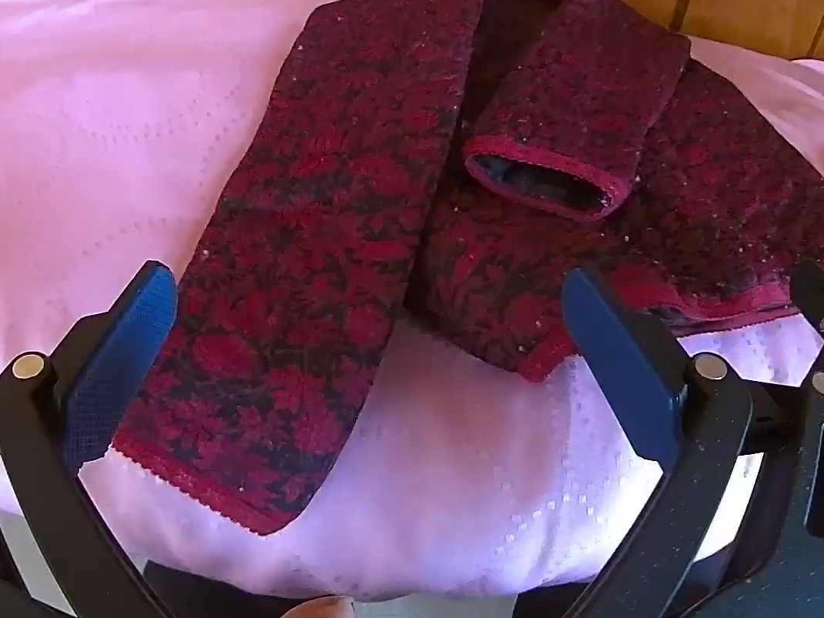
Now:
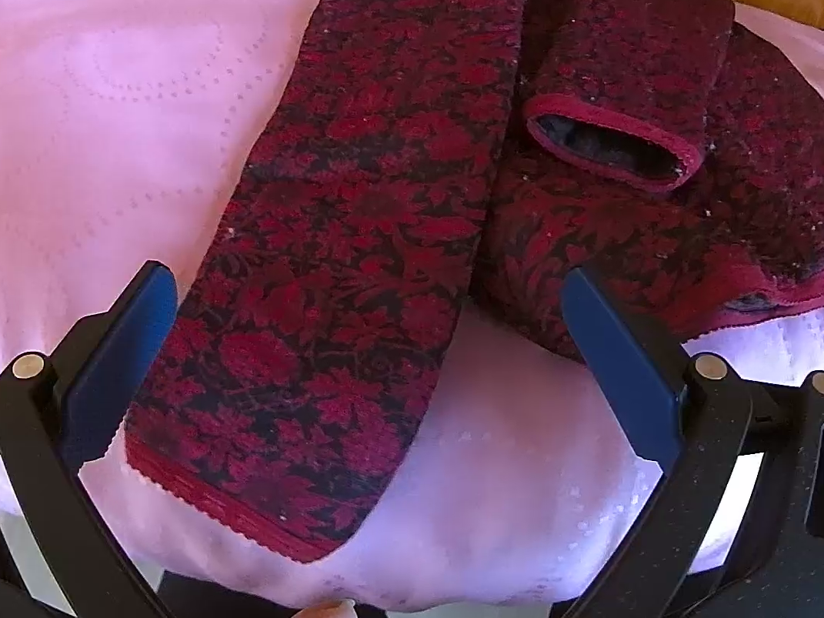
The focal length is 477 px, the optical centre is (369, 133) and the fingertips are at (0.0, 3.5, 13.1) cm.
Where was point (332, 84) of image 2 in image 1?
[297, 128]
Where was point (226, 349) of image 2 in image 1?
[199, 348]
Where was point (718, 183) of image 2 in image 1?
[650, 212]
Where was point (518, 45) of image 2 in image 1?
[460, 93]
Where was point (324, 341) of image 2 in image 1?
[280, 342]
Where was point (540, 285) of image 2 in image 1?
[466, 300]
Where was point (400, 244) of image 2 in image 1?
[345, 264]
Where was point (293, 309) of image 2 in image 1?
[256, 316]
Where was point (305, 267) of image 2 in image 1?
[266, 283]
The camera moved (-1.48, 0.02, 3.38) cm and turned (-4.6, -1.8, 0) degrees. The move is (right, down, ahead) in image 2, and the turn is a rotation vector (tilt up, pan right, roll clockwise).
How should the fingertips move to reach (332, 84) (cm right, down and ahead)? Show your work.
Match in image 1: (297, 128)
Lens distortion: small
Without the rotation = (297, 128) rotated by (4.6, 1.8, 0) degrees = (312, 90)
Parallax in x = 312 - 332 = -20 px
Pixels from centre = 312 - 369 = -57 px
Depth = (focal length · move right - pixels from centre · move ahead) / parallax = (477 · (-1.48) - (-57) · 3.38) / (-20) = (-705.96 - (-192.66)) / (-20) = -513.3 / (-20) = 25.7 cm
Right of the camera = (x - centre x) · depth / focal length = (332 - 369) · 25.7 / 477 = -2.0 cm
Down from the camera = (y - centre y) · depth / focal length = (84 - 133) · 25.7 / 477 = -2.6 cm
Offset = (right, down, depth) - fingertips = (-2.0, -2.6, 25.7) - (0.0, 3.5, 13.1) = (-2.0, -6.1, 12.6) cm
Is that point where the fingertips would close? no
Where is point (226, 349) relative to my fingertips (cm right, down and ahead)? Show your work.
Match in image 1: (199, 348)
Lens distortion: too large to triangulate
Estimated depth ≈ 14.4 cm
Right of the camera ≈ -4.8 cm
Down from the camera ≈ 7.3 cm
Offset = (right, down, depth) - fingertips = (-4.8, 7.3, 14.4) - (0.0, 3.5, 13.1) = (-4.8, 3.8, 1.3) cm
Is that point where the fingertips would close? no
